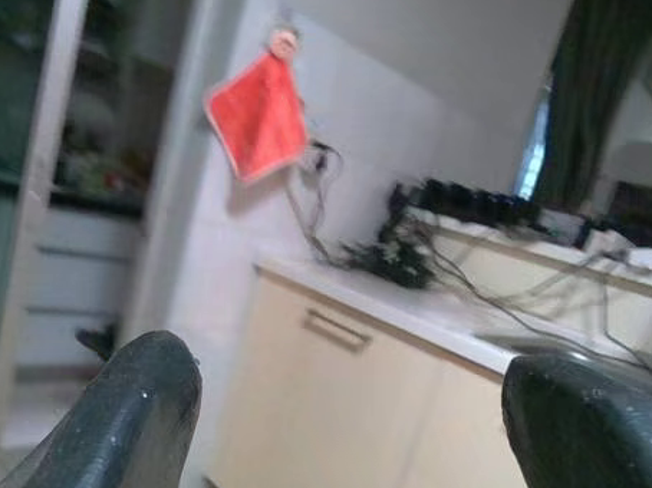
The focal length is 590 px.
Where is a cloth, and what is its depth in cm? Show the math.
Position in the image: (277, 125)
Opposite edges: (241, 75), (285, 165)
Apparent size = √((285 − 241)² + (165 − 75)²) = 100 px
Actual size ≈ 20.5 cm
Distance from the camera = focal length × actual size ÷ apparent size = 590 × 20.5 ÷ 100 = 121.0 cm
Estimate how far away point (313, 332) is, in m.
1.36
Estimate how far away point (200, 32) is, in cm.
125.6
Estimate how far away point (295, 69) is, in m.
1.26
